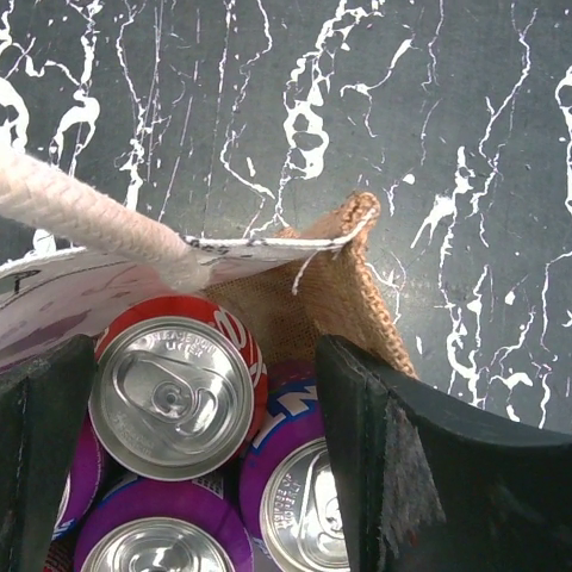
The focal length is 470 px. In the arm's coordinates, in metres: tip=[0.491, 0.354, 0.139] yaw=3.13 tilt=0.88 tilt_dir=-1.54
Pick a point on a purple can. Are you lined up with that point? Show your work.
Purple can: at (150, 524)
Where the gripper would land if lowered vertically: (204, 343)
Gap right in the picture ≈ -0.017 m
Gap up in the picture ≈ -0.060 m
Picture right, in the arm's axes = (cos(yaw), sin(yaw)) = (cos(3.13), sin(3.13)) = (-1.000, 0.012)
Picture up, in the arm's axes = (-sin(yaw), cos(yaw)) = (-0.012, -1.000)
Move = gap right × picture right + gap up × picture up = -0.017 × (-1.000, 0.012) + (-0.060) × (-0.012, -1.000) = (0.018, 0.060) m
New position = tip + move = (0.491, 0.354) + (0.018, 0.060) = (0.509, 0.414) m
Length of the move = √(0.018² + 0.060²) = 0.063 m
Lined up (within 0.02 m)? 0.063 ≥ 0.02, so no
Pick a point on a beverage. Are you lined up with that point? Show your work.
Beverage: at (179, 393)
Where the gripper would land if lowered vertically: (204, 343)
Gap right in the picture ≈ -0.008 m
Gap up in the picture ≈ -0.016 m
Picture right, in the arm's axes = (cos(yaw), sin(yaw)) = (cos(3.13), sin(3.13)) = (-1.000, 0.012)
Picture up, in the arm's axes = (-sin(yaw), cos(yaw)) = (-0.012, -1.000)
Move = gap right × picture right + gap up × picture up = -0.008 × (-1.000, 0.012) + (-0.016) × (-0.012, -1.000) = (0.008, 0.016) m
New position = tip + move = (0.491, 0.354) + (0.008, 0.016) = (0.499, 0.370) m
Length of the move = √(0.008² + 0.016²) = 0.018 m
Lined up (within 0.02 m)? 0.018 < 0.02, so yes
